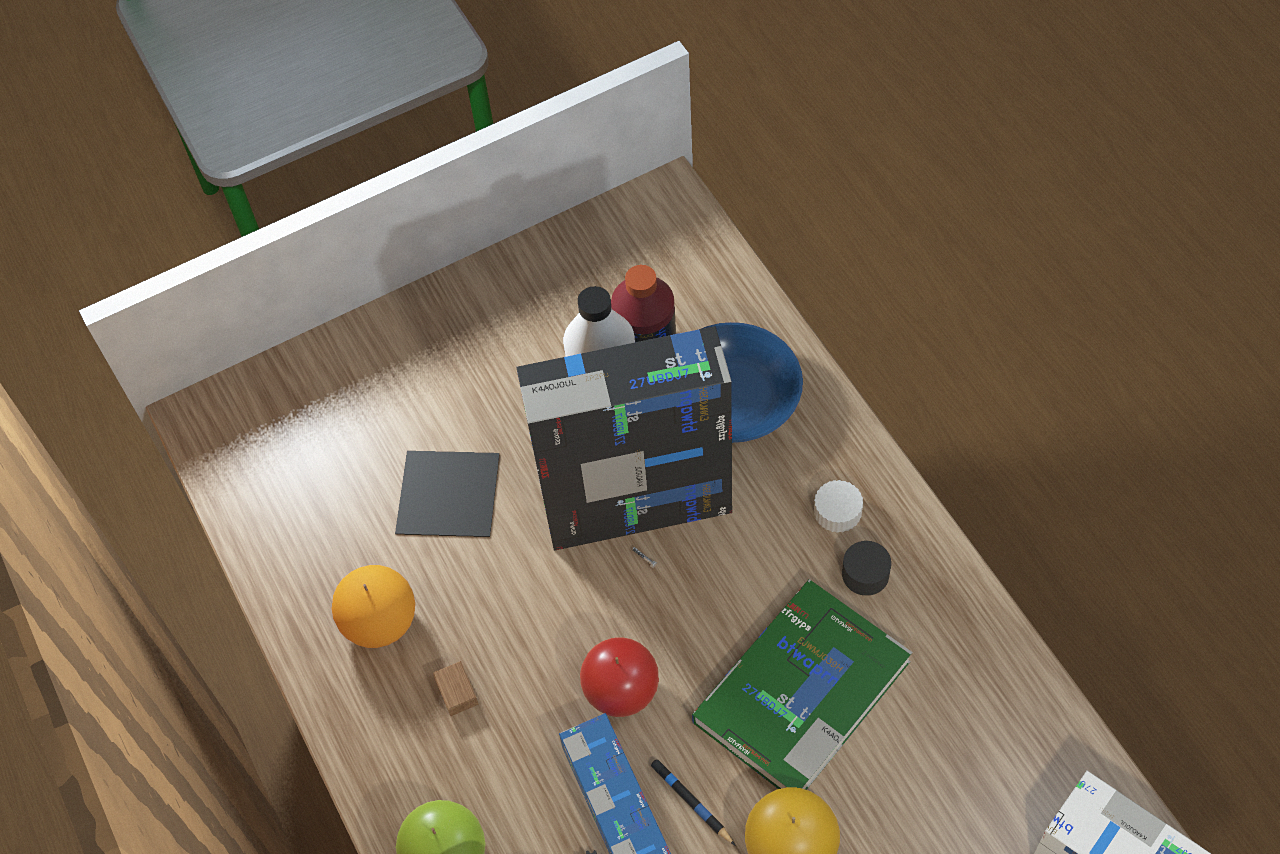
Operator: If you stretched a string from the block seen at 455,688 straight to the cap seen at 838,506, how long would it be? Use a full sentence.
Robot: The estimated distance from the cap seen at 838,506 to the block seen at 455,688 is 40 centimetres.
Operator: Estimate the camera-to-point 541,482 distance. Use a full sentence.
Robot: Point 541,482 appears at a camera distance of 155 centimetres.
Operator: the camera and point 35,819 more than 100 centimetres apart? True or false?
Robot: True.
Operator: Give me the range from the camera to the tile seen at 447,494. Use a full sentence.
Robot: The tile seen at 447,494 lies at roughly 170 centimetres from the camera.
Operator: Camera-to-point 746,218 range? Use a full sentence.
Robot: The estimated depth of point 746,218 from the camera is 288 centimetres.
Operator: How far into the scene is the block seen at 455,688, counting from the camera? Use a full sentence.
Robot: The estimated depth of the block seen at 455,688 from the camera is 158 centimetres.
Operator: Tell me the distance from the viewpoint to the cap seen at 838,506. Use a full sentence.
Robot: From the viewpoint of this photo, the cap seen at 838,506 is 165 centimetres away.
